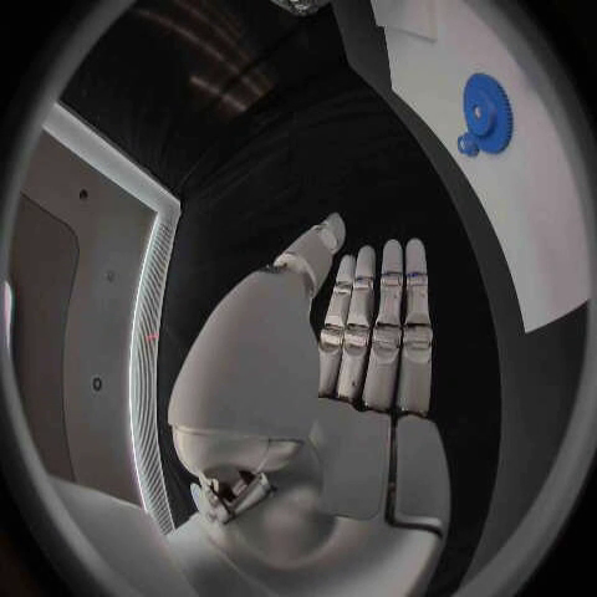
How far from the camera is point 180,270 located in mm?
1017

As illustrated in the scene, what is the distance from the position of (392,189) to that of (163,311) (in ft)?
5.068

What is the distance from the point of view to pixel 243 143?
3.293 feet

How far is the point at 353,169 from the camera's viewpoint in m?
0.616

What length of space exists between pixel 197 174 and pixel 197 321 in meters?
1.027

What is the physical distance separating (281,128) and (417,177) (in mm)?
837

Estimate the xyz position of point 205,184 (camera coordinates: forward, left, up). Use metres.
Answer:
(1.100, 0.748, 0.721)

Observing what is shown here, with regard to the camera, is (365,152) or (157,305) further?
(157,305)

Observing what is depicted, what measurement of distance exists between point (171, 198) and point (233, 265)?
1041 millimetres

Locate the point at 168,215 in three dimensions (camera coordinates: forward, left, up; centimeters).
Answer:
(112.7, 113.4, 57.1)

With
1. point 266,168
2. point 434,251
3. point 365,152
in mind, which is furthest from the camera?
point 266,168

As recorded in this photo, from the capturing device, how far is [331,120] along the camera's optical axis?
0.722 metres

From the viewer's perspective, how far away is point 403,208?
499mm

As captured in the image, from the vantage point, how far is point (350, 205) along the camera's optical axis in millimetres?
596

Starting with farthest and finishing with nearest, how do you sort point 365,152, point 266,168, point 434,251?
point 266,168 > point 365,152 > point 434,251

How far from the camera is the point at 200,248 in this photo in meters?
0.946

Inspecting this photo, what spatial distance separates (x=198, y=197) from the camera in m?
1.112

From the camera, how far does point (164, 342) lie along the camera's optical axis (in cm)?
98.2

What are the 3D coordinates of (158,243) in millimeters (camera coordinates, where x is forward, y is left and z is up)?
(1078, 1170, 368)

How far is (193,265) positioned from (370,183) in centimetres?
104.5

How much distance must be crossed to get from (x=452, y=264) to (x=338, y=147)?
62.8 centimetres

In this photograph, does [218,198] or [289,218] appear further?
[218,198]

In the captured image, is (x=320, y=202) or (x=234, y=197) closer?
(x=320, y=202)
